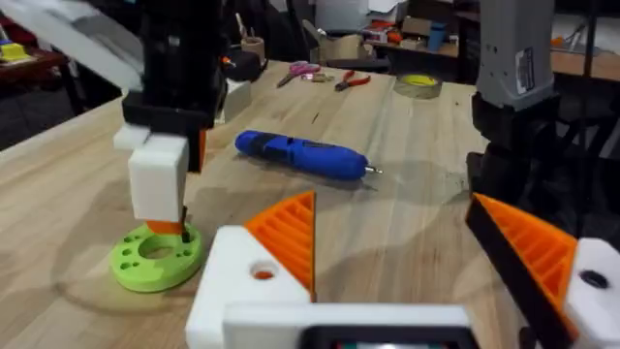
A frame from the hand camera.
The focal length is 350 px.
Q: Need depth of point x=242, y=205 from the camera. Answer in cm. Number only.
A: 45.3
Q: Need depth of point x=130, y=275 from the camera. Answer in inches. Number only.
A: 12.9
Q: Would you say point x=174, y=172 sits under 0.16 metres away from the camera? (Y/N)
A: N.
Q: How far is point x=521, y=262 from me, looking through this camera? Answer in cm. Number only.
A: 15.3
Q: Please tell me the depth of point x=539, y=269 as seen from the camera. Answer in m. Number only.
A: 0.151
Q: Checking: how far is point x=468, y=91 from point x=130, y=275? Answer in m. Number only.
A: 0.812
